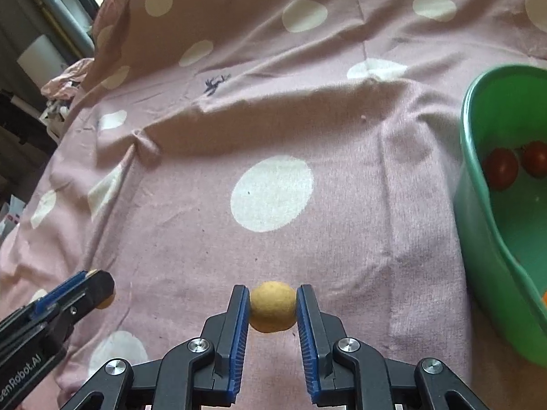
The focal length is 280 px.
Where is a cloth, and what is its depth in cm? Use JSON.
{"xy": [264, 117], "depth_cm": 23.6}
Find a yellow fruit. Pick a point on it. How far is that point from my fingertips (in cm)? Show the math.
Where the fingertips would meet: at (276, 298), depth ≈ 12.9 cm
Yellow fruit: at (274, 298), depth ≈ 12.0 cm
Ahead = object depth − fingertip depth = 12.0 − 12.9 = -0.9 cm
Right of the fingertips ≈ -0.1 cm
Down from the fingertips ≈ -0.3 cm
Straight-line distance = √(ahead² + right² + down²) = √((-0.9)² + (-0.1)² + (-0.3)²) = 1.0 cm
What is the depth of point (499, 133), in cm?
15.0
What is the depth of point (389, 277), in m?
0.142
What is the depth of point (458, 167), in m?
0.156
